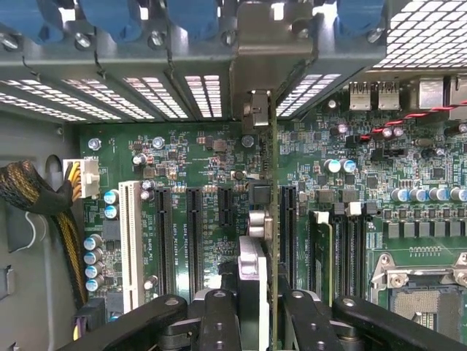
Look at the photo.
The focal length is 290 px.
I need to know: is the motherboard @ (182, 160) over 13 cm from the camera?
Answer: yes
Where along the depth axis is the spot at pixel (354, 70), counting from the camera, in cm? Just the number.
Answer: 9.3
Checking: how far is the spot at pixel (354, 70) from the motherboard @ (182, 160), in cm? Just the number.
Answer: 12.4
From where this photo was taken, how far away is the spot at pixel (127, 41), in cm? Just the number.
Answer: 7.8
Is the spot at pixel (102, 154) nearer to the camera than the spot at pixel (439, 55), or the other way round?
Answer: spot at pixel (439, 55)
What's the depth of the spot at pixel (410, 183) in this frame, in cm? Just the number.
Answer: 19.4
